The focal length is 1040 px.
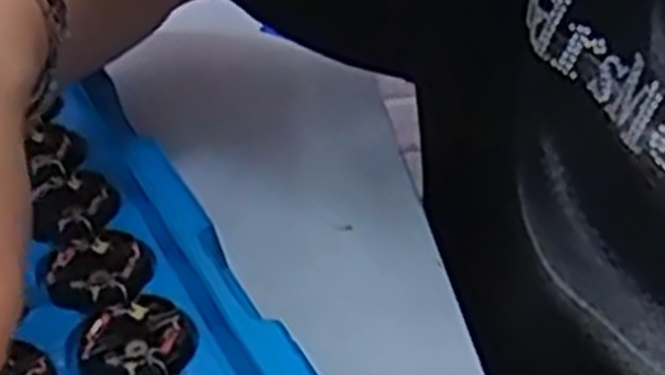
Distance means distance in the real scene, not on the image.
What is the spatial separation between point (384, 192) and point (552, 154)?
0.389ft

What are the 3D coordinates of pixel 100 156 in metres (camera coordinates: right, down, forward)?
(-0.083, -0.011, 0.369)

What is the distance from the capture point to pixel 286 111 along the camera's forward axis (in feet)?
1.40

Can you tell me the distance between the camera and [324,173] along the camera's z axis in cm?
39.5

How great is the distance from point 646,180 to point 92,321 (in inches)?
6.23

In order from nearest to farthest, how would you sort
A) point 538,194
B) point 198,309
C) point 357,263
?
point 538,194
point 198,309
point 357,263

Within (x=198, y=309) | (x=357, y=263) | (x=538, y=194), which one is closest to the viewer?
(x=538, y=194)

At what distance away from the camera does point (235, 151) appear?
408 millimetres

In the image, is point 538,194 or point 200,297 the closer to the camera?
point 538,194

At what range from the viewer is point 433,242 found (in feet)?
1.16

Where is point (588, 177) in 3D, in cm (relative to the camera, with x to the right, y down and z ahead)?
(6.3, -0.2, 25.6)

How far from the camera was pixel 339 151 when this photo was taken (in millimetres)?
404

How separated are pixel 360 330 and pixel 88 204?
102 mm

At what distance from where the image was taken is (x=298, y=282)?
0.35 metres

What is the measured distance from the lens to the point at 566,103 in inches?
10.50

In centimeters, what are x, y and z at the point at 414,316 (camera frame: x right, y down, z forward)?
(2.6, 4.1, 32.8)

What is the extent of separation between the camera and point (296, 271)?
1.154 ft

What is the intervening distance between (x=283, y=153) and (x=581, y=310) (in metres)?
0.17

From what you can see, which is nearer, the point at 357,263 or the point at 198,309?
the point at 198,309

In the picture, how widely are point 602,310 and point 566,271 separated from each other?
0.01 m

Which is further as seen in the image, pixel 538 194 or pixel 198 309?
pixel 198 309

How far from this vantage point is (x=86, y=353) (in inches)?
11.49

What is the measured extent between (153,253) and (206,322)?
3.9 cm
